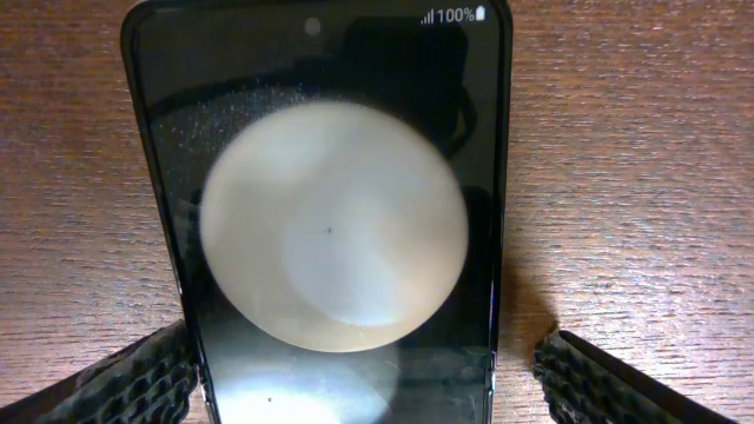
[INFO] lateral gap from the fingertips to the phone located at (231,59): 0.025 m to the left
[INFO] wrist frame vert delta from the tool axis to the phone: 0.067 m up
